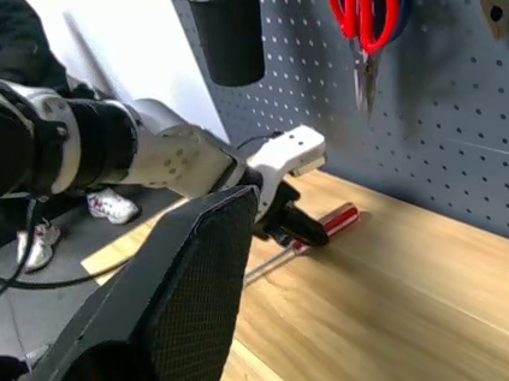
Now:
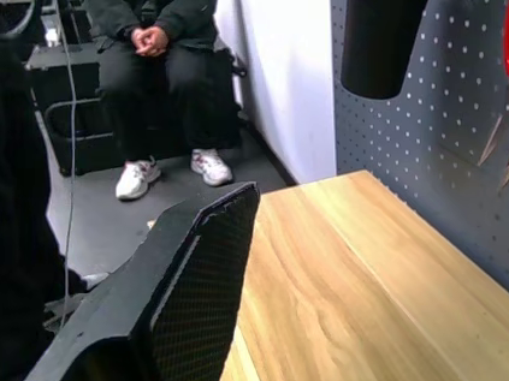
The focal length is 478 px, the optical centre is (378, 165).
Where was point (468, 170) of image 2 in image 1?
[343, 118]
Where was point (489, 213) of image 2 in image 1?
[370, 146]
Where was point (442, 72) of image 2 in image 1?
[294, 46]
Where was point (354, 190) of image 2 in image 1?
hidden
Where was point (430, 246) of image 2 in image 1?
[336, 191]
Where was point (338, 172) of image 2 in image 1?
hidden
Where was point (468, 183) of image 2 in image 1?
[347, 128]
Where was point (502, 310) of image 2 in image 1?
[404, 216]
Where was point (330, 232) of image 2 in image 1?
hidden
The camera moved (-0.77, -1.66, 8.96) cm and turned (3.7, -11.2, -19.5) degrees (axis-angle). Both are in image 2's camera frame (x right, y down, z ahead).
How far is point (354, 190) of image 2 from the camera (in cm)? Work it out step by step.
Match in image 1: hidden, so can't triangulate
Estimated depth ≈ 63.5 cm
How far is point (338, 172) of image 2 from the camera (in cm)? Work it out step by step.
Match in image 1: hidden, so can't triangulate
Estimated depth ≈ 82.9 cm
